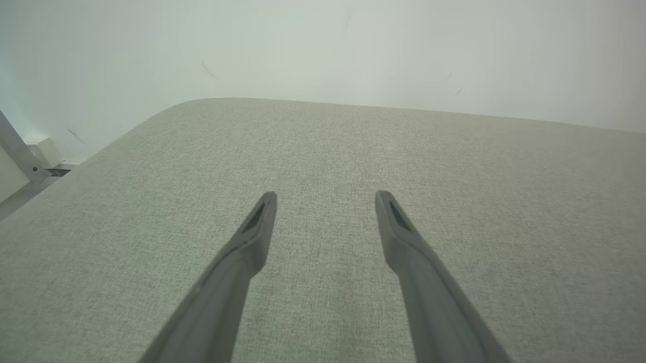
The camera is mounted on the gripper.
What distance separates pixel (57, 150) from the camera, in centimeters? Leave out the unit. 70.8
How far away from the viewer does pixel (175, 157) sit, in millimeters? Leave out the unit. 281
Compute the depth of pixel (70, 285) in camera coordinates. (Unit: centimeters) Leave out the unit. 16.6
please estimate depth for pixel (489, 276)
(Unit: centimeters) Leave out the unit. 17.8
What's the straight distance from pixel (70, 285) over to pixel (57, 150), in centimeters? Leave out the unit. 86.3
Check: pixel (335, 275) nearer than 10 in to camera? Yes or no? Yes.
